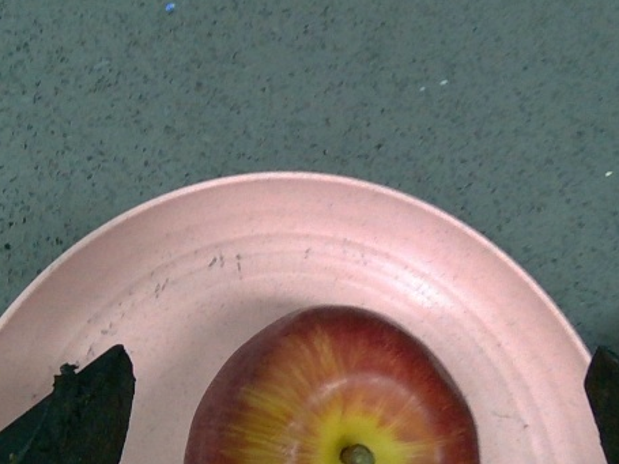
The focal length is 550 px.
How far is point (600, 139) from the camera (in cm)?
28.4
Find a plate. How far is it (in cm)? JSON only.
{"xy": [177, 279], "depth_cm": 19.6}
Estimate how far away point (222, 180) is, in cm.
19.5
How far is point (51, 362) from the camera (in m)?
0.18
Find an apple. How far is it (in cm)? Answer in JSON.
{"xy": [332, 449], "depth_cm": 12.4}
